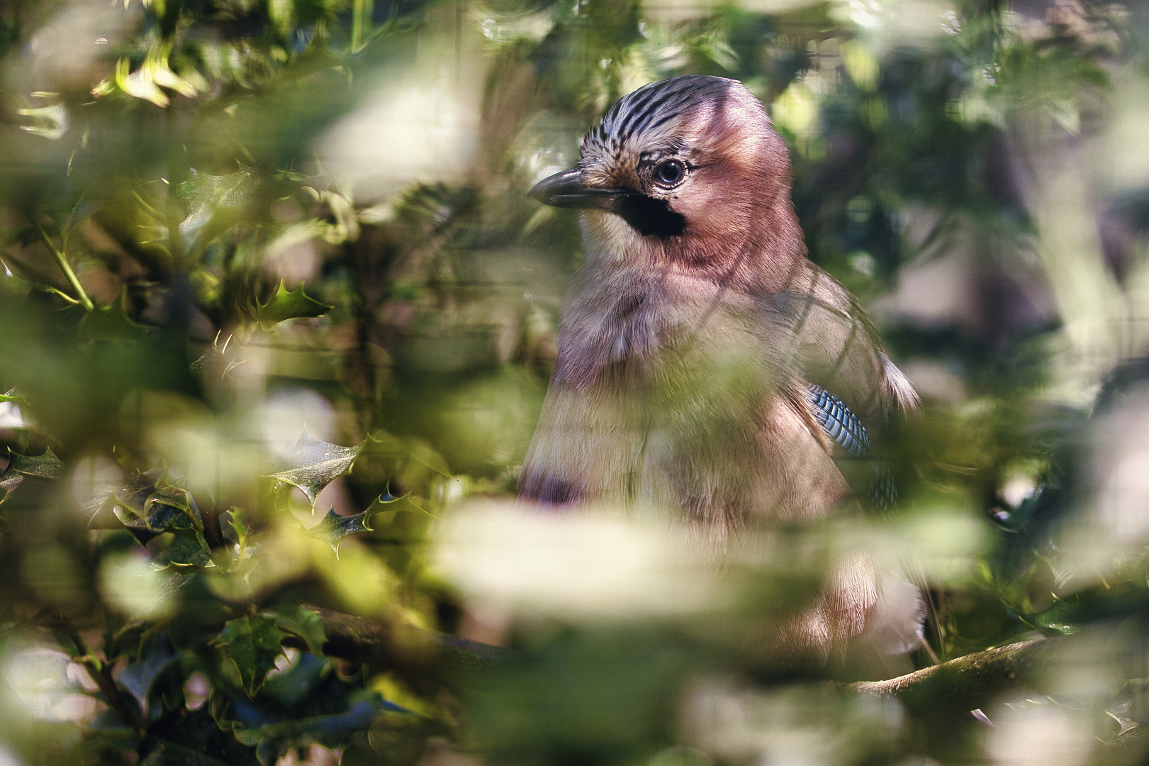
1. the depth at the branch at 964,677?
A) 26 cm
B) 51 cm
A
